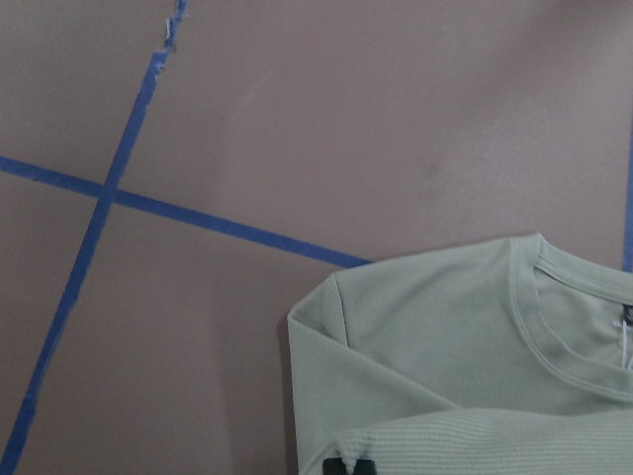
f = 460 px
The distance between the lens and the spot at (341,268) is 33.1 centimeters.
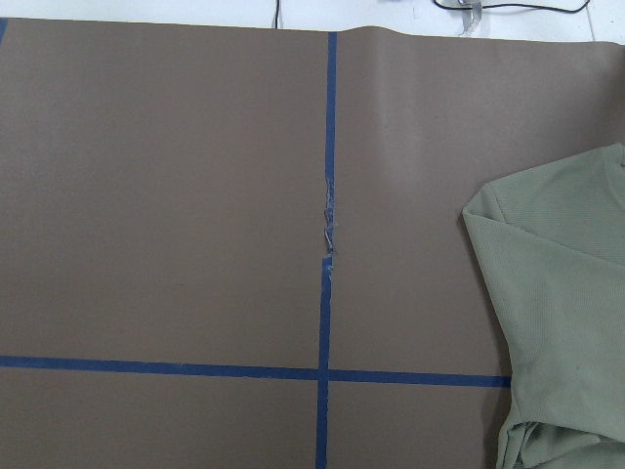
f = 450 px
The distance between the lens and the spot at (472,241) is 46.4 centimeters.
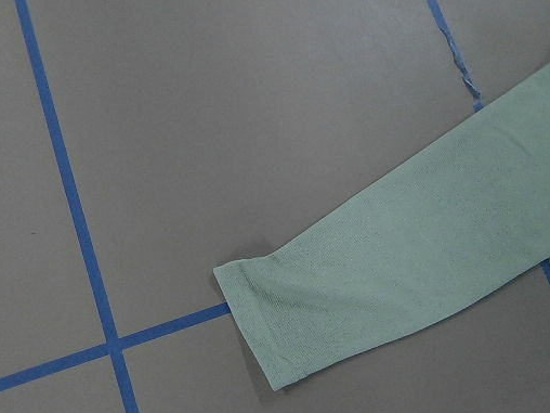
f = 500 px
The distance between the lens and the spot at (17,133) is 44.7 centimeters.
